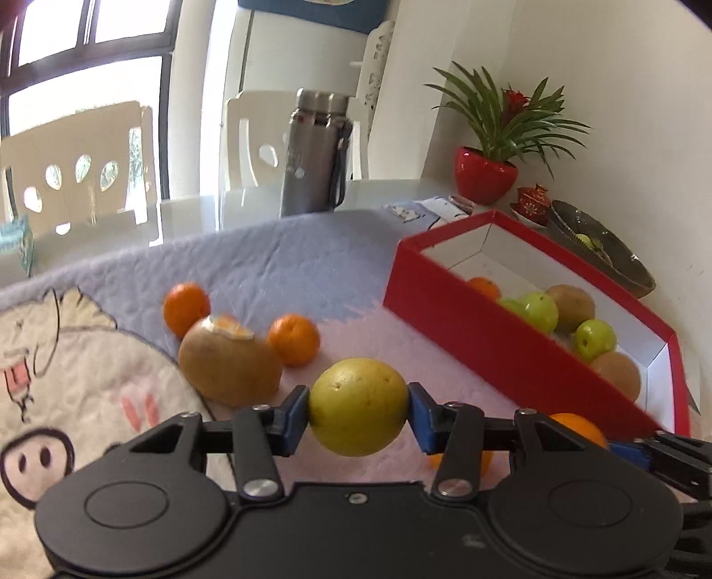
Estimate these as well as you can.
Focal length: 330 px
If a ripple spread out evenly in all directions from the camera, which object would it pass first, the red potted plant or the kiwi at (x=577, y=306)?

the kiwi

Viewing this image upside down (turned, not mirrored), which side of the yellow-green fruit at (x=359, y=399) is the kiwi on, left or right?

left

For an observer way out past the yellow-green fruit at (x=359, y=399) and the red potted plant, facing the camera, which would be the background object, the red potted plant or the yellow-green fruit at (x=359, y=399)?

the yellow-green fruit

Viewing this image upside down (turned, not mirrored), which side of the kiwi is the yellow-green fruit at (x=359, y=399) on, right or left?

right

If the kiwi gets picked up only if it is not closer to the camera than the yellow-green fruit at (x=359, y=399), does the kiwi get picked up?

yes

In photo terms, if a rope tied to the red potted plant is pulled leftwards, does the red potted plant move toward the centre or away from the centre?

toward the centre

